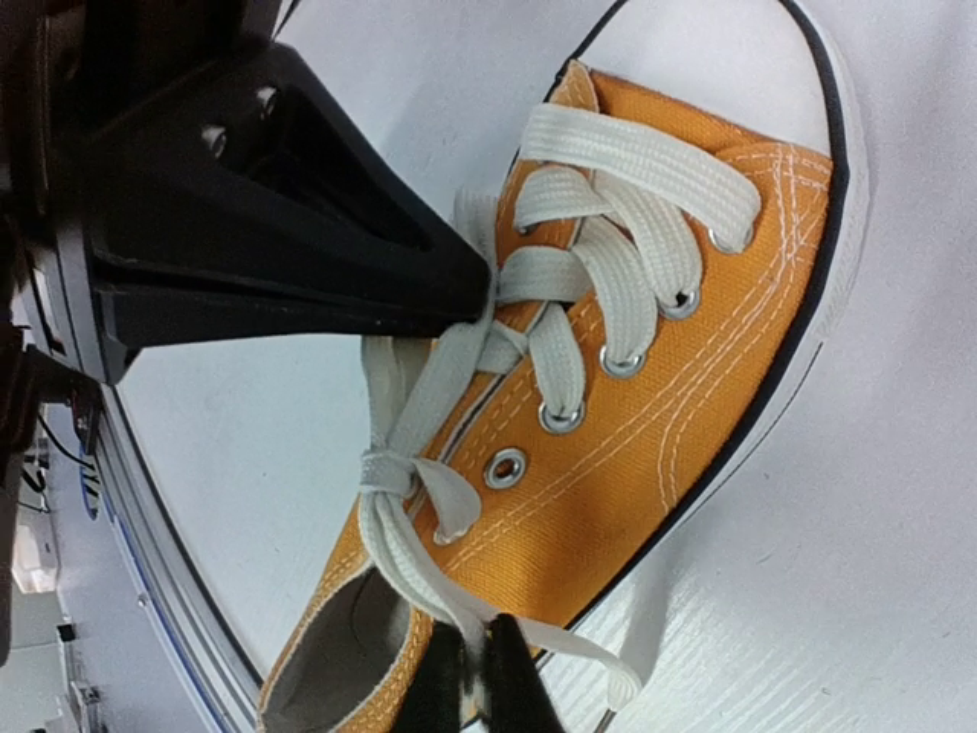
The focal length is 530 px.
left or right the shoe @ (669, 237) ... right
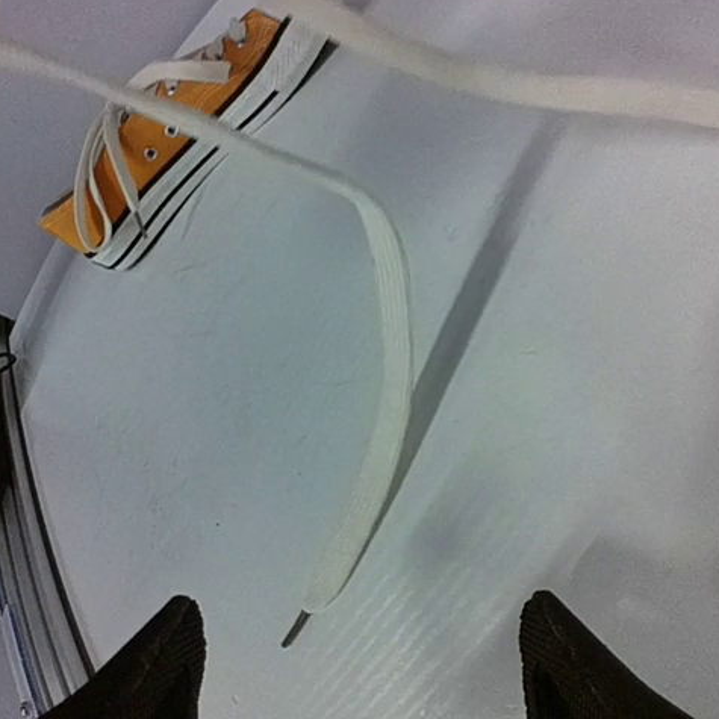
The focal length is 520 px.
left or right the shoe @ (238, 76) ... left
